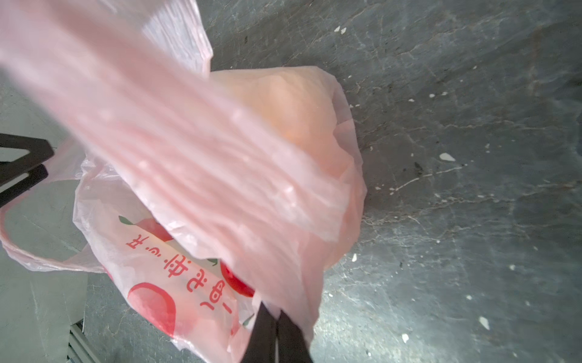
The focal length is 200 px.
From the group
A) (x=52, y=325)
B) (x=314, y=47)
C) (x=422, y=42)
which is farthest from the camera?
(x=52, y=325)

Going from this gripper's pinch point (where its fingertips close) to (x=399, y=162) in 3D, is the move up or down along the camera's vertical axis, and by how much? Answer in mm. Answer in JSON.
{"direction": "up", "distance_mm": 66}

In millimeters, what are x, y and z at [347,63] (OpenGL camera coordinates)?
(67, 107, -197)

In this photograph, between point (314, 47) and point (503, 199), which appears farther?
point (314, 47)

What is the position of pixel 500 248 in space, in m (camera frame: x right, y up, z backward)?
(0.145, -0.040, -0.133)

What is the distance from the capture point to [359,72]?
0.191m

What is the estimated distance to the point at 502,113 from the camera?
0.451ft

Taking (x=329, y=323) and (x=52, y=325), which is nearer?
(x=329, y=323)

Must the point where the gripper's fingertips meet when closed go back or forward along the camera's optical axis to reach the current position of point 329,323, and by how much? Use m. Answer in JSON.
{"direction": "forward", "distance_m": 0.092}

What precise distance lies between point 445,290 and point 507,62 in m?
0.154

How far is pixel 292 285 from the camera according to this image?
84 millimetres

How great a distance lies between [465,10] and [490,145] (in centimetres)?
9.8

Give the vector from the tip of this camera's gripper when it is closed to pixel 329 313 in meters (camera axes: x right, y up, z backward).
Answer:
(0.048, -0.063, -0.093)

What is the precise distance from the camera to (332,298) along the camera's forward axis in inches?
7.36

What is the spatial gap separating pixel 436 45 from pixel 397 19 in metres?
0.041

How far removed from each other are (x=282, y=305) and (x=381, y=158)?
14.5cm

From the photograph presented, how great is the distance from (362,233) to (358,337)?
0.082 m

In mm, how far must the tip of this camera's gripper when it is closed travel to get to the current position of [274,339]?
29

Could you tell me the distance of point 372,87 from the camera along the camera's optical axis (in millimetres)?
184

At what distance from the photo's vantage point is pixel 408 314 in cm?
15.6

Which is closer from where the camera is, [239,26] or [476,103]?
[476,103]

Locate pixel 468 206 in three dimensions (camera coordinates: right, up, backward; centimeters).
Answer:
(13.4, -1.6, -14.3)

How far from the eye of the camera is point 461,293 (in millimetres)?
141

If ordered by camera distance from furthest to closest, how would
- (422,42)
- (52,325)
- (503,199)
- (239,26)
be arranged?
(52,325) → (239,26) → (422,42) → (503,199)

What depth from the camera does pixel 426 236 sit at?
0.154 metres

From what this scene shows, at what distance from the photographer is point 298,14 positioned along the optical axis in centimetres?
23.3

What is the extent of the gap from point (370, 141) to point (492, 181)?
0.083m
